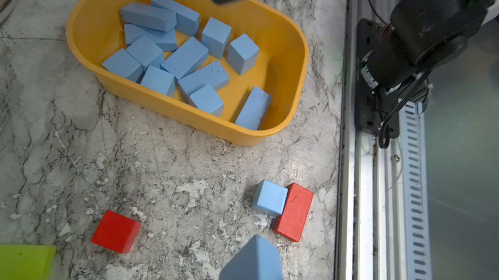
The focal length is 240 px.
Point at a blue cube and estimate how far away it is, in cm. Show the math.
Location: (242, 56)
Endpoints: (230, 64), (254, 43)
Size in the image = √((254 - 230)² + (64 - 43)²) = 32 px
True size ≈ 3.9 cm
Depth = focal length · true size / size in the image = 240 · 3.9 / 32 = 29.2 cm
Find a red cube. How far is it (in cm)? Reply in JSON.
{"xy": [118, 230], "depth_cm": 22.2}
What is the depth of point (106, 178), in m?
0.257
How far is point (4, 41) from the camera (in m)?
0.271
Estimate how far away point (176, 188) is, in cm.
27.1
